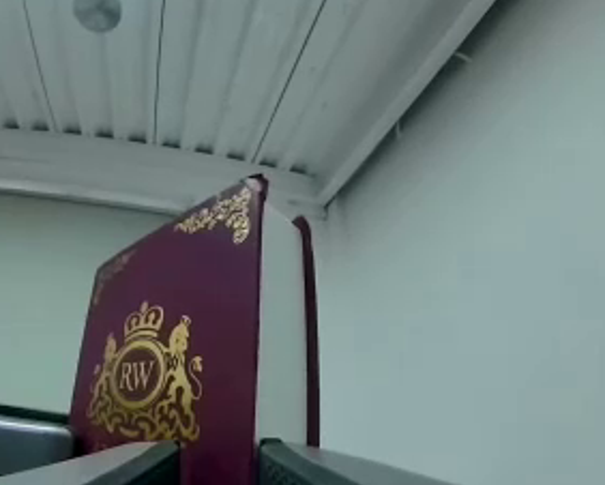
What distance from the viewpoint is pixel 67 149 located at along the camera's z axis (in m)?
1.727

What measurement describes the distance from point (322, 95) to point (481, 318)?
1.376 meters

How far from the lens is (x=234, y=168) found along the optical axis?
7.125 feet

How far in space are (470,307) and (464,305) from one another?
3.7 cm

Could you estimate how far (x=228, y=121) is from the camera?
1.916 metres

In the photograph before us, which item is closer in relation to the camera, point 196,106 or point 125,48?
point 125,48

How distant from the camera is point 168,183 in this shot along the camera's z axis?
195.3 cm

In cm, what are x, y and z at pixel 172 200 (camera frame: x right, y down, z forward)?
(-80.3, -27.9, 192.7)

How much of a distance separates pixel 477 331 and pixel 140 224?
6.309ft

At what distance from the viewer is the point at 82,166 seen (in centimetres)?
174.4

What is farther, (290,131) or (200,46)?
(290,131)

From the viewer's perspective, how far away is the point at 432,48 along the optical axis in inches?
56.44

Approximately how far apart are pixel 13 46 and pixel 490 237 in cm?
244.6

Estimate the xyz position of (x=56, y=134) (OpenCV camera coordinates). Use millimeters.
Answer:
(-1580, -784, 1729)

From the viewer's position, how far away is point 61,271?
5.200 feet

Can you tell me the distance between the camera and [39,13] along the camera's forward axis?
3.598 ft

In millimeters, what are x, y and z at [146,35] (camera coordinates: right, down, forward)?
(-704, -1054, 1358)

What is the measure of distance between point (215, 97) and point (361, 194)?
1.095m

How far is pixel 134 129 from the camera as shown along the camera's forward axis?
1.855 metres

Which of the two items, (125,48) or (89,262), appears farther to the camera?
(89,262)

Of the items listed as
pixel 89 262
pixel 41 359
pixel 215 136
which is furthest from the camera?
pixel 215 136

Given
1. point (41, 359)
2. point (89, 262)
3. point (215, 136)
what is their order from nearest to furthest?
point (41, 359)
point (89, 262)
point (215, 136)

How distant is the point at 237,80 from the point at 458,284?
1.479m
